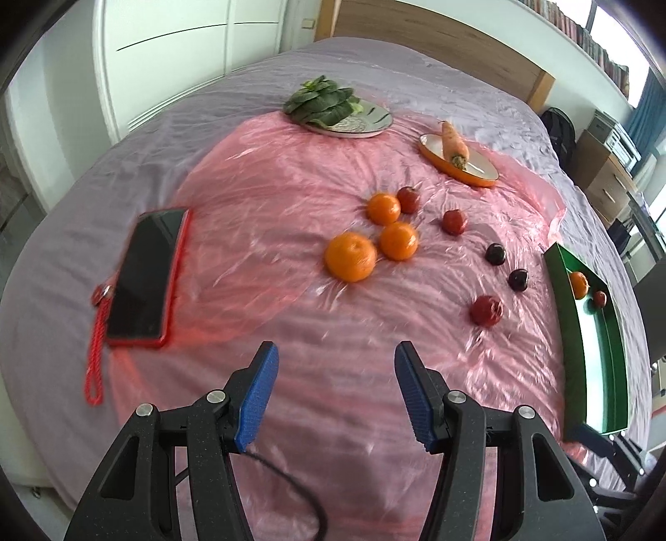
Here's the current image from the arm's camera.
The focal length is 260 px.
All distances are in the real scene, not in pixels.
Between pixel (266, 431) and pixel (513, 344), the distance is 24.6 cm.
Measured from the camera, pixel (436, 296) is 23.4 cm away.
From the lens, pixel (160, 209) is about 24.4 cm away.
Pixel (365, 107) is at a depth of 45.9 cm.
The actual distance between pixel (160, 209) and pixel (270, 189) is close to 13.8 cm.
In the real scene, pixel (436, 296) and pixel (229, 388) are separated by 20.6 cm, point to point.
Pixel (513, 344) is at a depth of 21.4 cm.
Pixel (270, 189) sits 26.4 cm from the camera.
